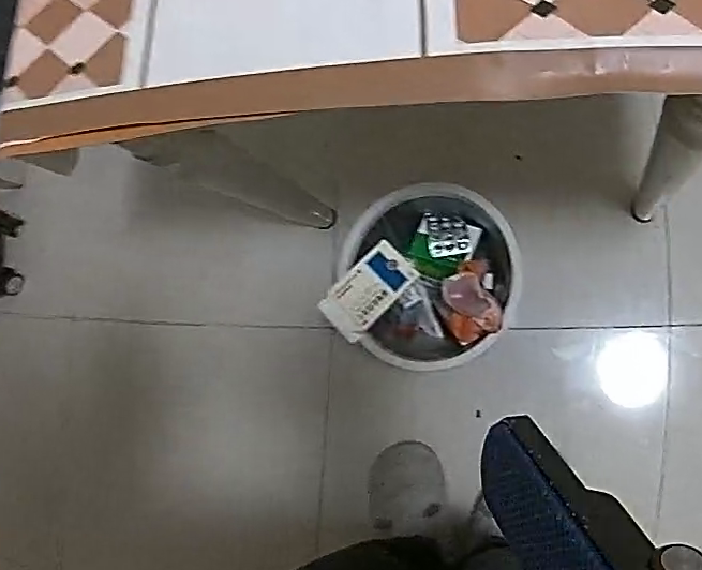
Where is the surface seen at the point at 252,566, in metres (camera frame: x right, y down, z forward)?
(-0.165, 0.526, 1.152)

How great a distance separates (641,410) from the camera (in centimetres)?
98.7

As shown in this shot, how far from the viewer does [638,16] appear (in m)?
0.385

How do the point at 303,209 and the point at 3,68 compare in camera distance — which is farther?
the point at 3,68

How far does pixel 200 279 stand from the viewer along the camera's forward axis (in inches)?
49.24

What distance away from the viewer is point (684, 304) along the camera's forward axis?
98.5cm

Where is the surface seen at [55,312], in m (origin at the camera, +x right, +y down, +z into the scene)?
(-0.643, 0.067, 1.353)

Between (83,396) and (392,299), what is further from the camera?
(83,396)

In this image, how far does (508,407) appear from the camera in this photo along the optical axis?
1054 millimetres

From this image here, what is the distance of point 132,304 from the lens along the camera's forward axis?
50.95 inches

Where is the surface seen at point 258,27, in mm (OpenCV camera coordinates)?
(-65, -194, 471)

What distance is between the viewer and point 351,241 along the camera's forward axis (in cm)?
93.7

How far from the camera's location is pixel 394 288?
35.94 inches

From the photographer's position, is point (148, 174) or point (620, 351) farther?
point (148, 174)

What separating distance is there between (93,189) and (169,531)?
747 mm

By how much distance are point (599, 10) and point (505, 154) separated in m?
0.716

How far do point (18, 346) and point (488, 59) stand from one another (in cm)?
131.5

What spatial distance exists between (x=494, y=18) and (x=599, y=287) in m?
0.711

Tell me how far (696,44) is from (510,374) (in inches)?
29.46

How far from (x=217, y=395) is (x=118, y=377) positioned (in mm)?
231

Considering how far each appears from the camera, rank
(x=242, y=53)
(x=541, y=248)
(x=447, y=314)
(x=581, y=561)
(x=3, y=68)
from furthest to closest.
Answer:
(x=3, y=68) > (x=541, y=248) > (x=447, y=314) > (x=242, y=53) > (x=581, y=561)

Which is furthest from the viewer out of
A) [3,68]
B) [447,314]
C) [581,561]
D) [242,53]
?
[3,68]

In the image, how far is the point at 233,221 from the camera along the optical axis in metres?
1.246
